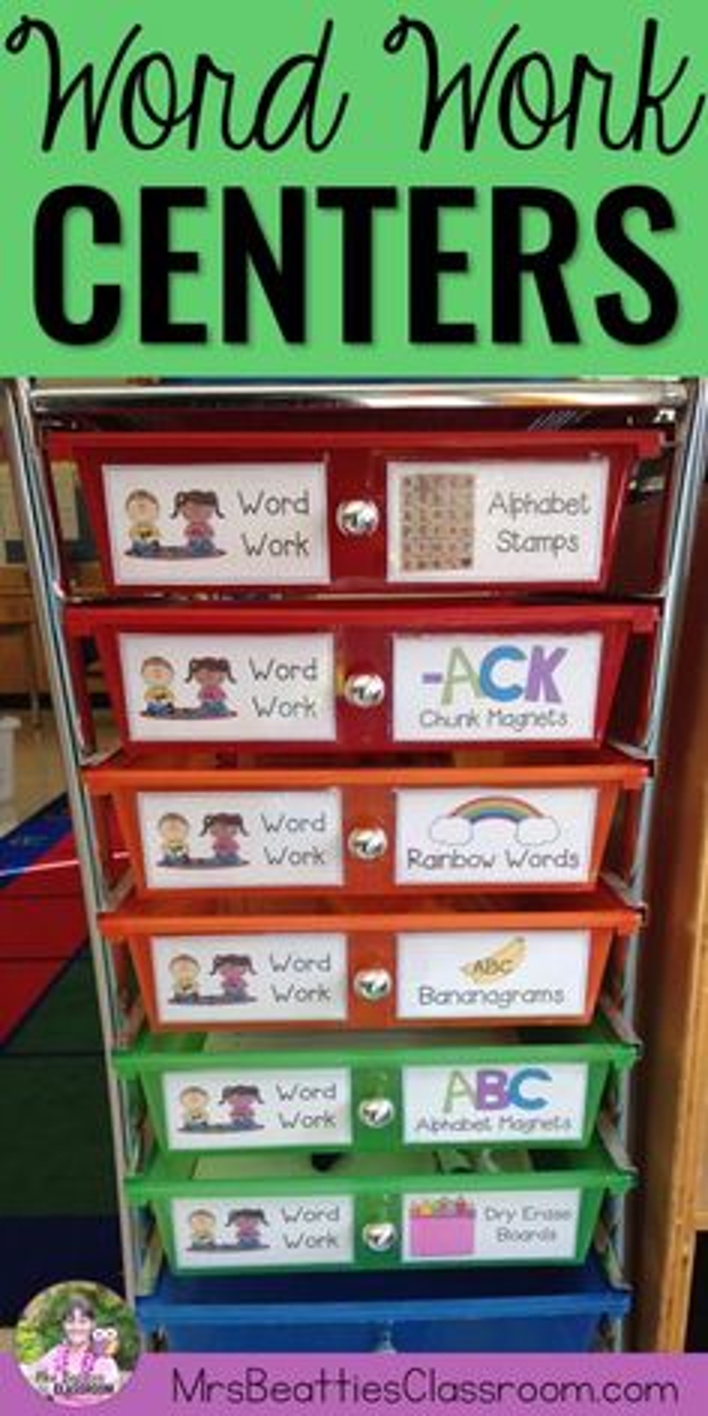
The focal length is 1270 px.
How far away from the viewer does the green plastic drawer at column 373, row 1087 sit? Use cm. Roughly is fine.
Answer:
73 cm.
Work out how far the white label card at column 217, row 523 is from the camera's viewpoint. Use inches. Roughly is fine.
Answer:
25 in.
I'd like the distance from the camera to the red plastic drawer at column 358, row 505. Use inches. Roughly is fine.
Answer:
24 in.
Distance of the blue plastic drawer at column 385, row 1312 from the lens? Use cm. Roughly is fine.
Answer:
74 cm.
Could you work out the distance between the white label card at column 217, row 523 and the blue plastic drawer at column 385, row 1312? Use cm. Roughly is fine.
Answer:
47 cm.
